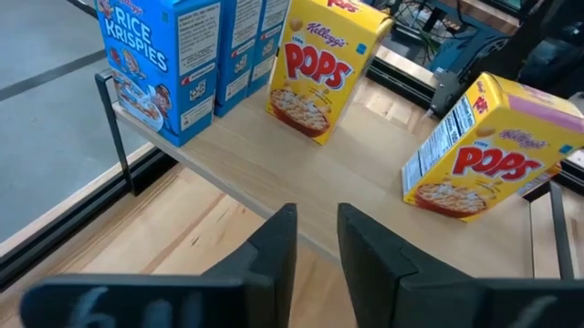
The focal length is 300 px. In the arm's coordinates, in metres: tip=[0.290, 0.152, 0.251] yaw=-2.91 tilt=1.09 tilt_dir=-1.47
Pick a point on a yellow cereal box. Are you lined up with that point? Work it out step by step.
Yellow cereal box: pixel (509, 130)
Spot straight below the gripper: (270, 308)
Error right in the picture ≈ 0.150 m
Error up in the picture ≈ 0.098 m
Picture right, in the arm's axes = (cos(yaw), sin(yaw)) = (cos(-2.91), sin(-2.91)) = (-0.973, -0.230)
Picture up, in the arm's axes = (-sin(yaw), cos(yaw)) = (0.230, -0.973)
Move = error right × picture right + error up × picture up = 0.150 × (-0.973, -0.230) + 0.098 × (0.230, -0.973) = (-0.123, -0.130) m
Target = tip + move = (0.290, 0.152) + (-0.123, -0.130) = (0.167, 0.022) m
Distance to move = √((-0.123)² + (-0.130)²) = 0.179 m
Lined up (within 0.02 m)? 0.179 ≥ 0.02, so no
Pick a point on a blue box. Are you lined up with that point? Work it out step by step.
Blue box: pixel (161, 33)
Spot straight below the gripper: (270, 308)
Error right in the picture ≈ -0.092 m
Error up in the picture ≈ 0.122 m
Picture right, in the arm's axes = (cos(yaw), sin(yaw)) = (cos(-2.91), sin(-2.91)) = (-0.973, -0.230)
Picture up, in the arm's axes = (-sin(yaw), cos(yaw)) = (0.230, -0.973)
Move = error right × picture right + error up × picture up = -0.092 × (-0.973, -0.230) + 0.122 × (0.230, -0.973) = (0.118, -0.098) m
Target = tip + move = (0.290, 0.152) + (0.118, -0.098) = (0.408, 0.054) m
Distance to move = √(0.118² + (-0.098)²) = 0.153 m
Lined up (within 0.02 m)? 0.153 ≥ 0.02, so no
